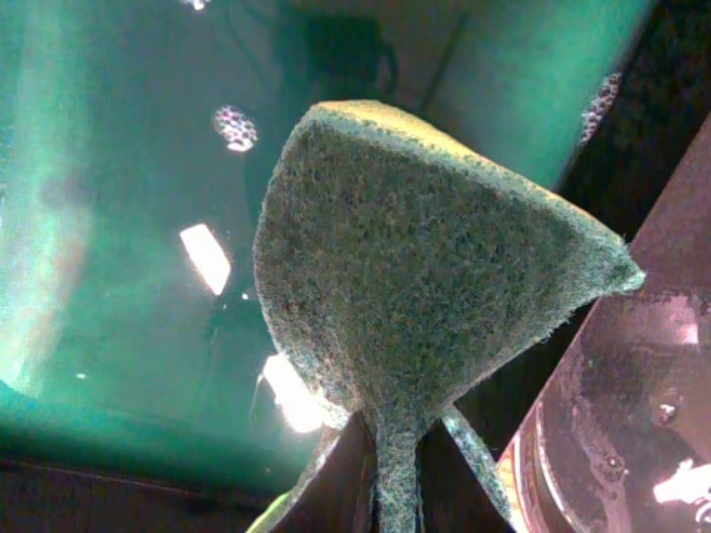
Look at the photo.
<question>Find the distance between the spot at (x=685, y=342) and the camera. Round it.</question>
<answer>19cm</answer>
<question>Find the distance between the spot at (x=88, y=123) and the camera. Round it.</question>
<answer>14cm</answer>
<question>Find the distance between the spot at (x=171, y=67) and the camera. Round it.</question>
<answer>14cm</answer>
